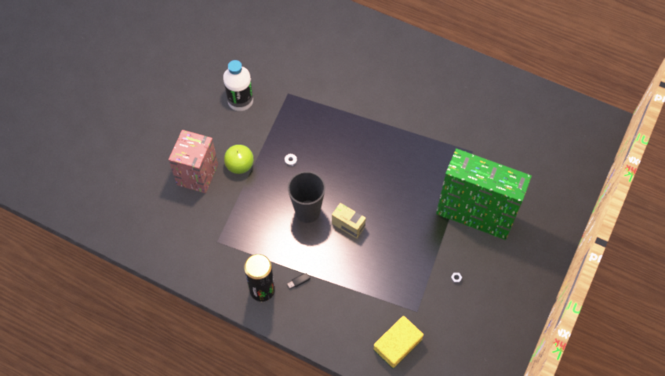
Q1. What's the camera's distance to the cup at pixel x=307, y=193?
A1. 1.89 m

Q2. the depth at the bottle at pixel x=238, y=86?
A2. 1.94 m

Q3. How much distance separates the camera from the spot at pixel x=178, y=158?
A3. 1.83 m

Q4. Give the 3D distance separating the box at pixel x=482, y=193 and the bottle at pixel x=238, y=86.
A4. 0.60 m

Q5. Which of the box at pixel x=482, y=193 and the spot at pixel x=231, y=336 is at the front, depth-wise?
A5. The box at pixel x=482, y=193

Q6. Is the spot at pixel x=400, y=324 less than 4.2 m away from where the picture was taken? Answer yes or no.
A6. Yes

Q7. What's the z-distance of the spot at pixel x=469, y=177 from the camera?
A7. 1.74 m

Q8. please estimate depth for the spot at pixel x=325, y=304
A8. 1.81 m

